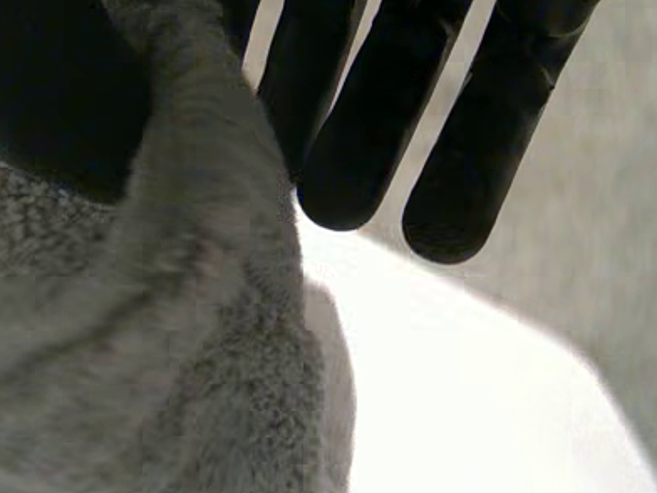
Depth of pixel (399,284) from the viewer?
607 millimetres
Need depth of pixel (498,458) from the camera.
406 millimetres
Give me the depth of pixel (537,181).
682 millimetres
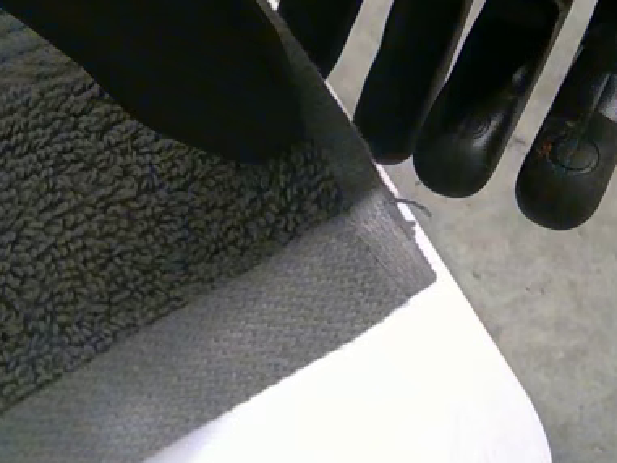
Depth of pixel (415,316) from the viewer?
406 millimetres
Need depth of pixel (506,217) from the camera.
529 millimetres
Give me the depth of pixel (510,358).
560 millimetres
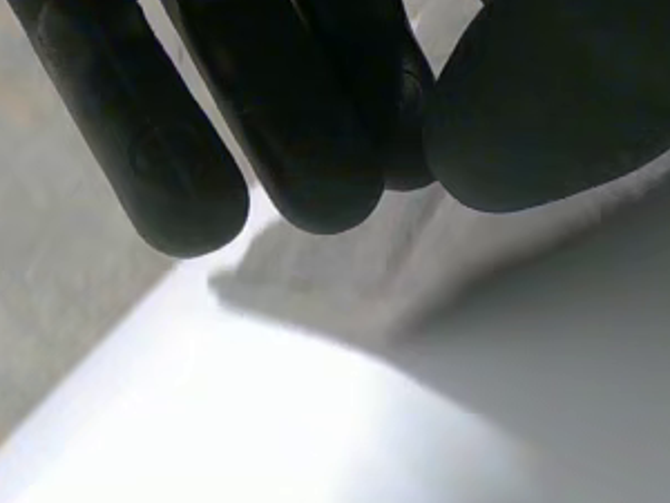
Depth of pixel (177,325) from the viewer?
513 millimetres
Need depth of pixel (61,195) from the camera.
611 millimetres
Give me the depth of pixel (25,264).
611 millimetres
